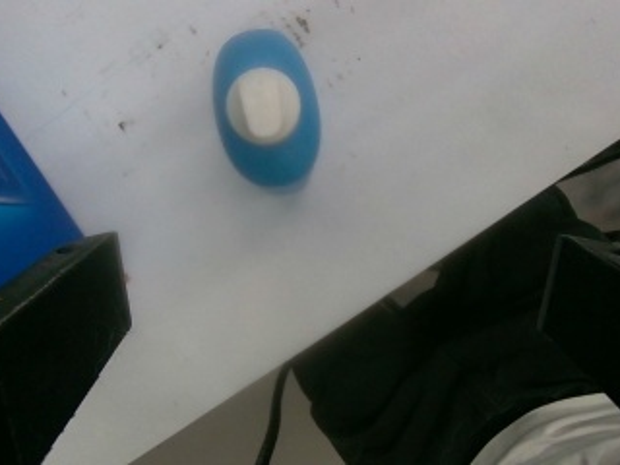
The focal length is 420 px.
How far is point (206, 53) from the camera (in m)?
0.364
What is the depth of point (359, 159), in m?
0.372
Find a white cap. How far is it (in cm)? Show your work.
Pixel: (264, 101)
Endpoints: (263, 68), (263, 144)
Apparent size = 144 − 68 = 76 px
Physical size ≈ 3.4 cm
Depth = focal length × physical size / apparent size = 420 × 3.4 / 76 = 18.8 cm
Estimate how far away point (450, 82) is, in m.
0.365
